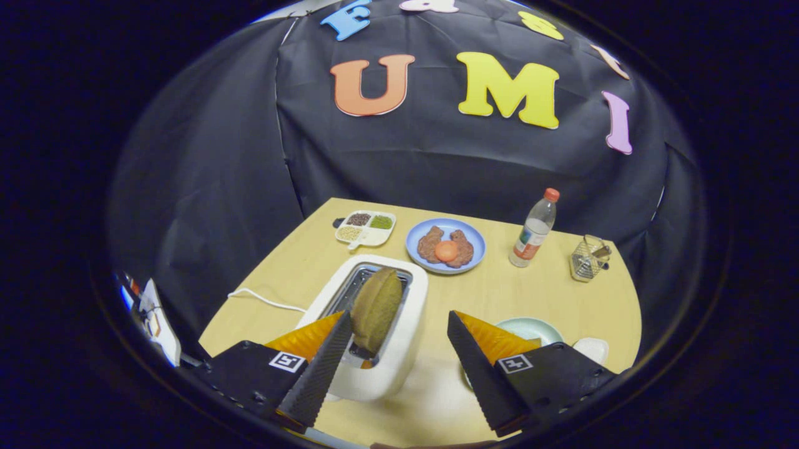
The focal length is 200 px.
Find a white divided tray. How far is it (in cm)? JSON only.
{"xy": [373, 237], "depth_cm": 51.9}
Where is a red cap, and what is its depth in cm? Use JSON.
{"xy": [552, 196], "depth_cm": 32.2}
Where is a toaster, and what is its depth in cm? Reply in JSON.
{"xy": [374, 349], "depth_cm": 14.6}
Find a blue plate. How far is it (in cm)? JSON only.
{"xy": [415, 239], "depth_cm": 51.6}
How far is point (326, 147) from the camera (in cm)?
67.5
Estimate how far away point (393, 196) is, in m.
0.780
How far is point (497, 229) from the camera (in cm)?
58.1
